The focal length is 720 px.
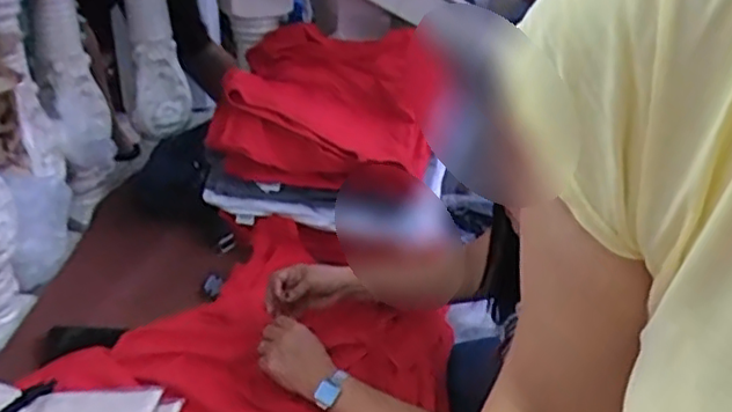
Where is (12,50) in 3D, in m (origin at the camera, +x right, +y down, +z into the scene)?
(-0.538, -0.237, 1.094)

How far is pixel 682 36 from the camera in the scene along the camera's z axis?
236mm

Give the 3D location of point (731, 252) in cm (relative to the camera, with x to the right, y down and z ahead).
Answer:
(12.2, 1.6, 23.9)

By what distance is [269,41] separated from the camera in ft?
4.872

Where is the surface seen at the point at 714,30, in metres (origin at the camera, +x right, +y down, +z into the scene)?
(0.111, -0.056, 0.230)

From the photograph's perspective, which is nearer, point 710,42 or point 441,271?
point 710,42

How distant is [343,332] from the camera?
3.416 feet

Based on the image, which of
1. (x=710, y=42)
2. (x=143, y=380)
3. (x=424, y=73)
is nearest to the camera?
(x=710, y=42)

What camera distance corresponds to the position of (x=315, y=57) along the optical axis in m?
1.445

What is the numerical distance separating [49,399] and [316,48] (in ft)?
2.993

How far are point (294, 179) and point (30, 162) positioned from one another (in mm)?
428

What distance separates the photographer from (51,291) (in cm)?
111.5

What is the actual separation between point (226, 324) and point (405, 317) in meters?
0.269

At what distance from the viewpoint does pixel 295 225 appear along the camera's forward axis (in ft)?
4.092

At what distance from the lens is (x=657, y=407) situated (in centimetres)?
29.0

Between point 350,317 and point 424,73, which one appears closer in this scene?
point 350,317

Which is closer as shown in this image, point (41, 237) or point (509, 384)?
point (509, 384)

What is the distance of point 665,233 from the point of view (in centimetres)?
27.0

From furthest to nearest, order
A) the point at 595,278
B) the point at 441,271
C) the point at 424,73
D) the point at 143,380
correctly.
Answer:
the point at 424,73
the point at 441,271
the point at 143,380
the point at 595,278

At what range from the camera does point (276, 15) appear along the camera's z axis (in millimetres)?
1501

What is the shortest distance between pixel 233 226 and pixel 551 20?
1.054 metres

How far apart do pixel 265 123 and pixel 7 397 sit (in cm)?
65.3

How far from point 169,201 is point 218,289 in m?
0.221
